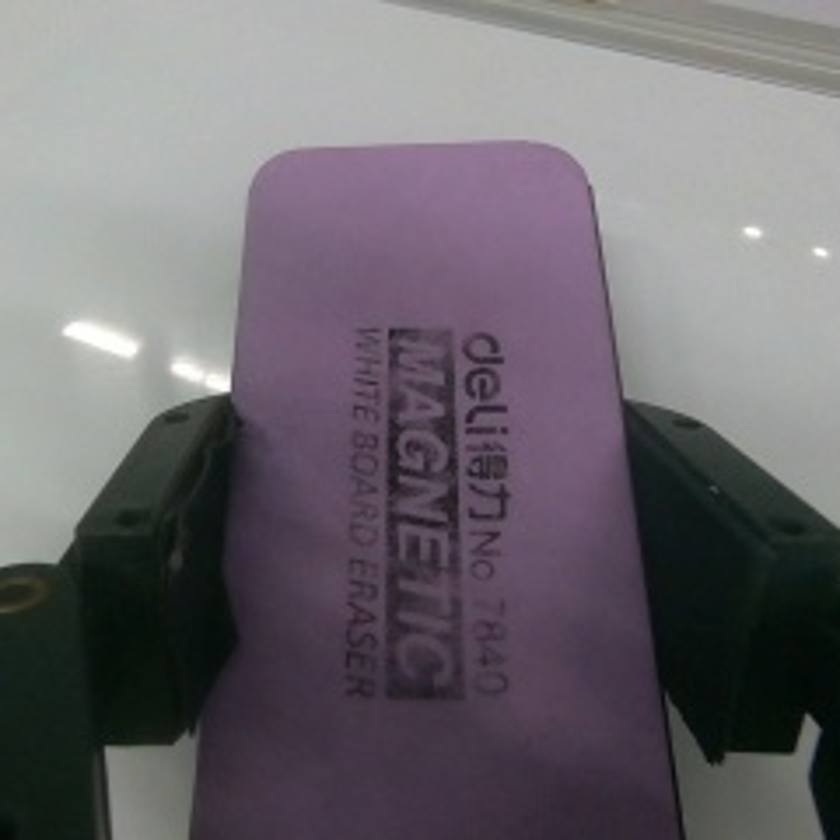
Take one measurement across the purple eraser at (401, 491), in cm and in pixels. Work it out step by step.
Physical size ≈ 4.3 cm
Endpoints: (232, 491), (628, 491)
Apparent size = 628 - 232 = 396 px
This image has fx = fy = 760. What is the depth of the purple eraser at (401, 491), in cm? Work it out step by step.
Distance = focal length × physical size / apparent size = 760 × 4.3 / 396 = 8.3 cm
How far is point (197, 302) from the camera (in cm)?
13.9
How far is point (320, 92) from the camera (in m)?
0.158
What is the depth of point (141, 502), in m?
0.071
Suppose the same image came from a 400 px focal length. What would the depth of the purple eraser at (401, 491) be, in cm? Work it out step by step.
Distance = focal length × physical size / apparent size = 400 × 4.3 / 396 = 4.3 cm
